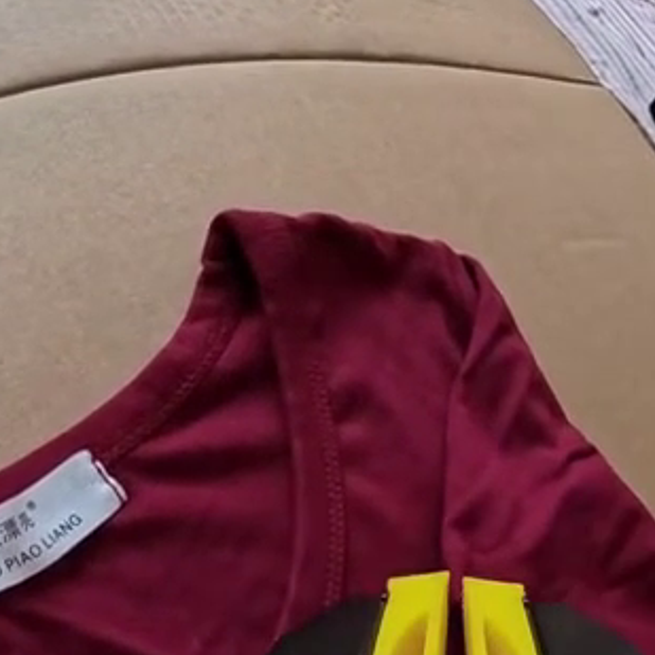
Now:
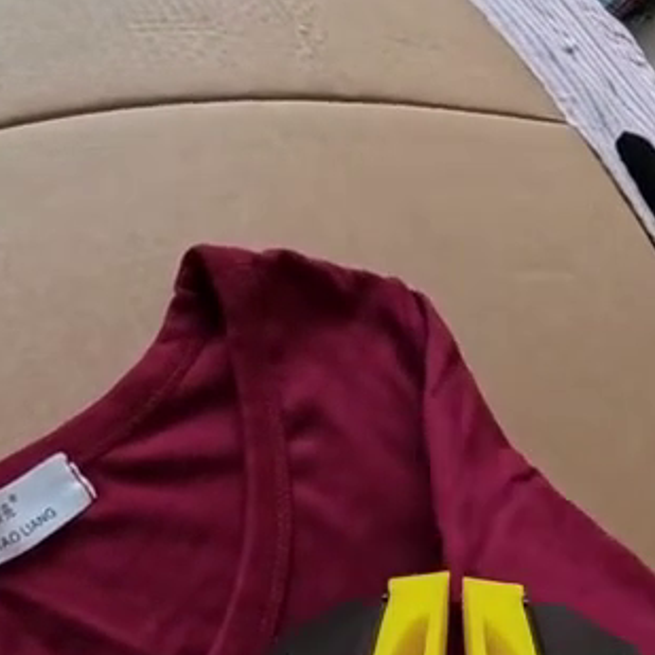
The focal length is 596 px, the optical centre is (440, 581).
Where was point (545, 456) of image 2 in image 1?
[603, 434]
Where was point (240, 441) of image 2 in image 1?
[284, 430]
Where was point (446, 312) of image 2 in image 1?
[498, 279]
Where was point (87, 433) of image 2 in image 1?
[113, 427]
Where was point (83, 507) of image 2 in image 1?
[112, 512]
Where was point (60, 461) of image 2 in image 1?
[83, 459]
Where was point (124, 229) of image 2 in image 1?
[144, 198]
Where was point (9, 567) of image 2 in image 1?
[31, 585]
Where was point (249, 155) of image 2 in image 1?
[278, 117]
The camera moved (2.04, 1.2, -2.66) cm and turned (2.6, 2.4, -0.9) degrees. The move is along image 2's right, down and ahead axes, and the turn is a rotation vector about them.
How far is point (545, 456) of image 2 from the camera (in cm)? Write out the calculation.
In image 1: (603, 434)
Lens distortion: too large to triangulate
Estimated depth ≈ 43.0 cm
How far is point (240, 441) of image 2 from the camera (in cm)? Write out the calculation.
In image 1: (284, 430)
Lens distortion: too large to triangulate
Estimated depth ≈ 27.4 cm
